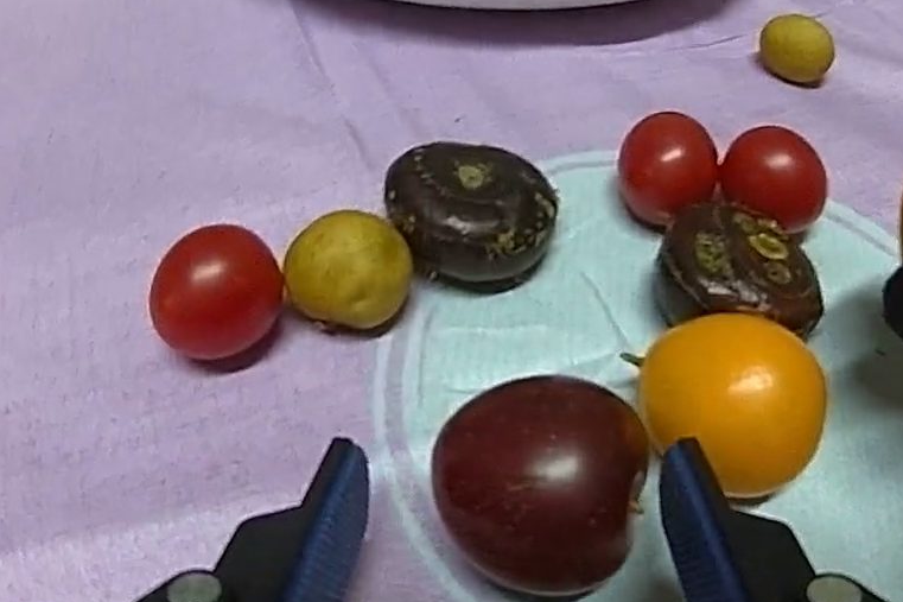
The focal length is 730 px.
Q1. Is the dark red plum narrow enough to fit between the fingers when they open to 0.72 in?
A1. No

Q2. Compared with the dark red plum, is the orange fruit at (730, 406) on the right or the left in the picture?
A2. right

